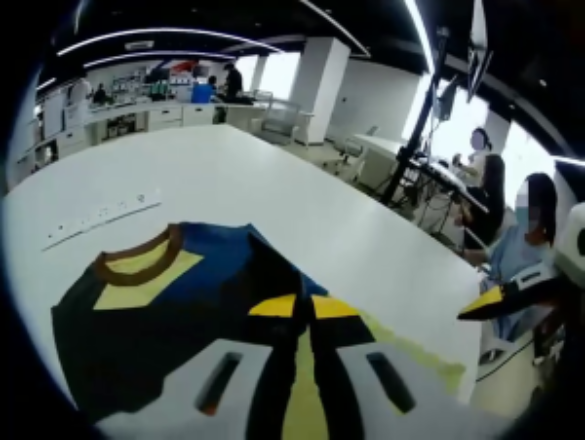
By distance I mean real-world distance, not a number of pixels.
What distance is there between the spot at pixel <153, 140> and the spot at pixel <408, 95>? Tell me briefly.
About 16.1 ft apart.
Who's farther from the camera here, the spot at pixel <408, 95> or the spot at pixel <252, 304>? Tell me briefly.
The spot at pixel <408, 95>, I'd say.
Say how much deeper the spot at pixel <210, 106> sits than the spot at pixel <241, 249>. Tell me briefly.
That's about 5.2 ft.
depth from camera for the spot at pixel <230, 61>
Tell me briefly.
16.7 ft.
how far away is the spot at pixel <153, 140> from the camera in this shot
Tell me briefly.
About 1.6 ft from the camera.
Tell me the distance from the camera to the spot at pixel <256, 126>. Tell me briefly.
7.9 ft.
